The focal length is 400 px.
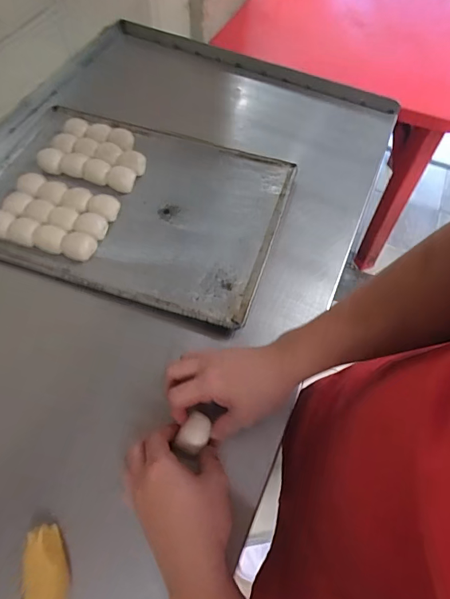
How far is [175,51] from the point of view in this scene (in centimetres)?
87.6

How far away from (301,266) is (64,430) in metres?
0.39

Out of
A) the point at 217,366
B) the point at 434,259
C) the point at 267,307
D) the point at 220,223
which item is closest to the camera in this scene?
the point at 434,259

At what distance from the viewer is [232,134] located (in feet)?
2.51

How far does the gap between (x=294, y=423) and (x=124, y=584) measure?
0.994ft

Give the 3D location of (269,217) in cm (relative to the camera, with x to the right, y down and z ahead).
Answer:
(6.9, -12.6, 61.6)

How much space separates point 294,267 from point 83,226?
0.31 m

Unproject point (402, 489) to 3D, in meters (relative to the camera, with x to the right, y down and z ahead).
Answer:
(0.109, 0.117, 0.248)

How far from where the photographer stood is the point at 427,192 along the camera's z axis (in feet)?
6.73

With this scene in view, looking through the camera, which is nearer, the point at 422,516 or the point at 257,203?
the point at 422,516

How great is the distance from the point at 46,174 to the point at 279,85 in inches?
19.38

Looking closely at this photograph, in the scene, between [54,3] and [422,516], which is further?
[54,3]

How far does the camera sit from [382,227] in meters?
1.51

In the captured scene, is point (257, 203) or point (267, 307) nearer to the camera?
point (267, 307)

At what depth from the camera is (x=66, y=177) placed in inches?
25.99

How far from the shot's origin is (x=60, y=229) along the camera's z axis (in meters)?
0.58

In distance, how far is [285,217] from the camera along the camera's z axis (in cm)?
62.1

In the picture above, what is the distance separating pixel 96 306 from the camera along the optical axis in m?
0.56

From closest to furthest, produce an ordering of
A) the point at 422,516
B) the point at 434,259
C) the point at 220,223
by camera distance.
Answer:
1. the point at 422,516
2. the point at 434,259
3. the point at 220,223

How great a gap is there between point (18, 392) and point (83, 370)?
8.5 cm

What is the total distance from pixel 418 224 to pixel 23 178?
1566 mm

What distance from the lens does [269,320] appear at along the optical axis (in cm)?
54.0

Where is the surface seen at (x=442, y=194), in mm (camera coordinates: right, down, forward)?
(1105, -536, 2043)
